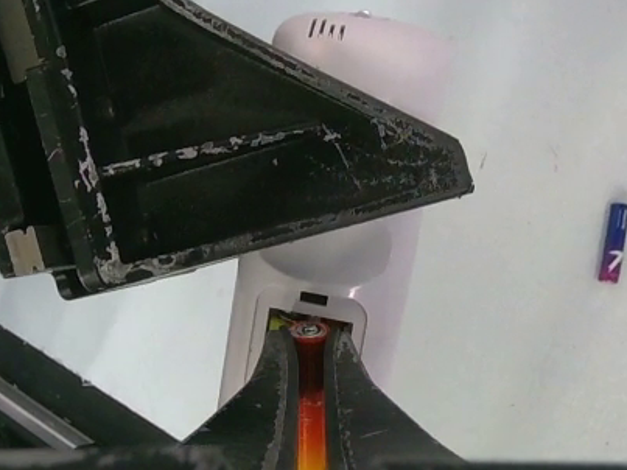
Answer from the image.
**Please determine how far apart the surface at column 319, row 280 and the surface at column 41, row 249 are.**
I'd say 0.063 meters.

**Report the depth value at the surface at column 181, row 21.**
That's 0.140 meters.

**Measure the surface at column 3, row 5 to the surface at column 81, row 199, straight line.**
Roughly 0.048 meters.

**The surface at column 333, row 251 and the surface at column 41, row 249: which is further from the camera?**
Farther: the surface at column 333, row 251

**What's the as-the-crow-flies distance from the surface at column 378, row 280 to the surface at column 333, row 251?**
I'd say 0.014 meters.

